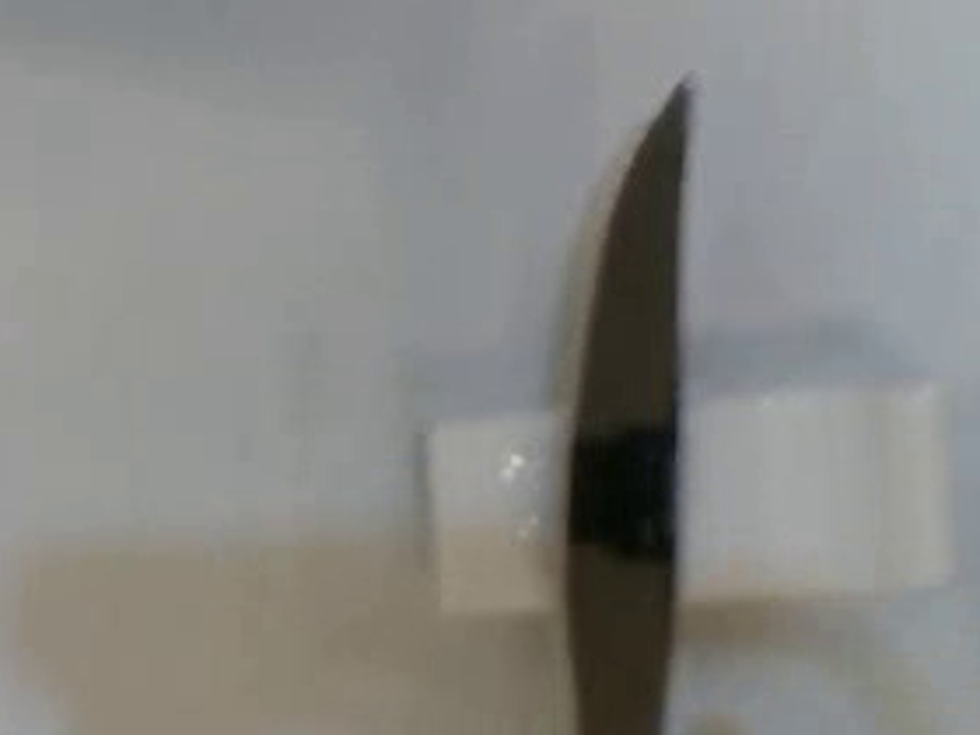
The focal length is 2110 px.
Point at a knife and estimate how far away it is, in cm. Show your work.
Pixel: (617, 586)
Opposite edges: (569, 638), (671, 641)
Size in the image = √((671 − 569)² + (641 − 638)²) = 102 px
Real size ≈ 1.5 cm
Depth = focal length × real size / size in the image = 2110 × 1.5 / 102 = 31.0 cm
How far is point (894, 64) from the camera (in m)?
0.322
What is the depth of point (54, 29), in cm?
35.6
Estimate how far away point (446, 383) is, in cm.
34.0
